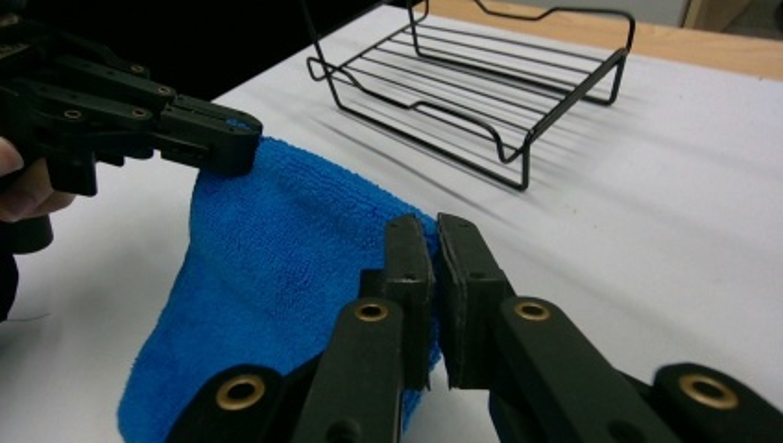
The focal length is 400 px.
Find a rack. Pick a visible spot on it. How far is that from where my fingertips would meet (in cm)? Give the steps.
Where the fingertips would meet: pixel (422, 252), depth ≈ 11.2 cm
Rack: pixel (466, 89), depth ≈ 34.3 cm
Forward = object depth − fingertip depth = 34.3 − 11.2 = 23.1 cm
Right of the fingertips ≈ 5.7 cm
Down from the fingertips ≈ -12.3 cm
Straight-line distance = √(forward² + right² + down²) = √(23.1² + 5.7² + (-12.3)²) = 26.8 cm
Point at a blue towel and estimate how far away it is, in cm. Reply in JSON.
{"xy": [289, 220], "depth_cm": 16.9}
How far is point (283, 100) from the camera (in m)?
0.403
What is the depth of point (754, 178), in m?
0.221
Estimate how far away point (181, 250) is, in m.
0.282
